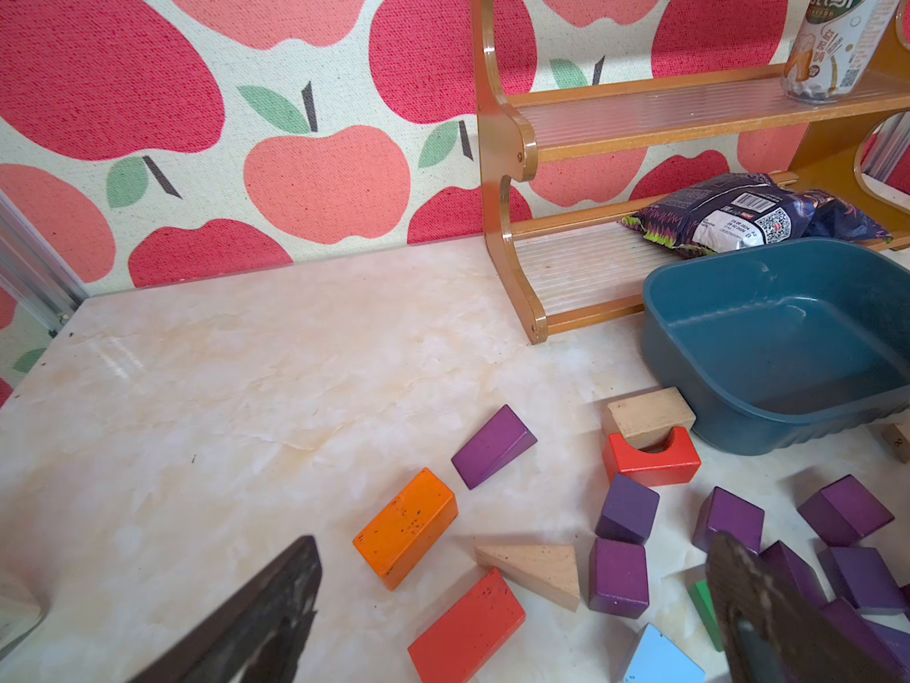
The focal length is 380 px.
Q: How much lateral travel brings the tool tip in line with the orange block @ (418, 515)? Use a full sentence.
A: Centering the tool tip on the orange block @ (418, 515) calls for a sideways translation of 5.6 centimeters to the left.
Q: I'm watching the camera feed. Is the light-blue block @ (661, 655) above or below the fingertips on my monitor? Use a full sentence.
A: In the image, the light-blue block @ (661, 655) is below the fingertips.
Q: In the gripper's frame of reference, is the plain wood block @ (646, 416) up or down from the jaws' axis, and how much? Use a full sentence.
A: For the arm to point straight at the plain wood block @ (646, 416), its up/down shift in the gripper frame is 9.3 centimeters down.
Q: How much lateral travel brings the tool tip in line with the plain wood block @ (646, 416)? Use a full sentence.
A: Centering the tool tip on the plain wood block @ (646, 416) calls for a sideways translation of 10.3 centimeters to the right.
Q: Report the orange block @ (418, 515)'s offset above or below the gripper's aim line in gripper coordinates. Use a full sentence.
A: The gripper's vertical error to the orange block @ (418, 515), expressed in its own frame, is 11.4 centimeters down.
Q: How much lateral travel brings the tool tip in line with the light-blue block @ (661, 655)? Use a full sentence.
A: Centering the tool tip on the light-blue block @ (661, 655) calls for a sideways translation of 7.6 centimeters to the right.
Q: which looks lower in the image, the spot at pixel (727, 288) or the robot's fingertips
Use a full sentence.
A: In the image, the robot's fingertips appear lower than the spot at pixel (727, 288).
